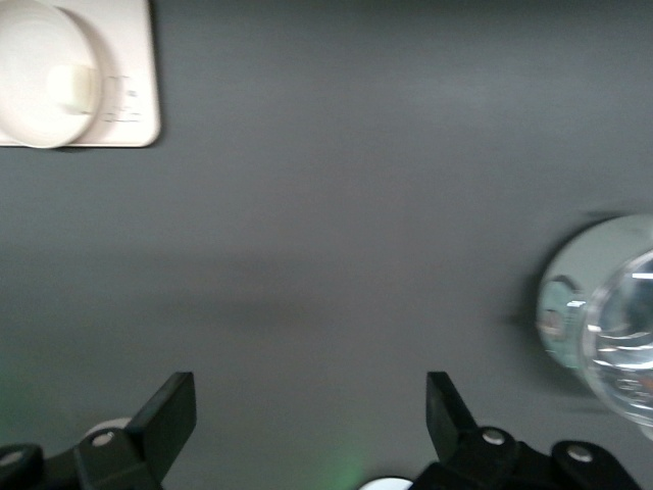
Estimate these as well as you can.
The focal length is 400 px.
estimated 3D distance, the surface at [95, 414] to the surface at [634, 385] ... 832 mm
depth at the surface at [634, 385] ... 462 mm
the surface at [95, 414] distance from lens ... 707 mm
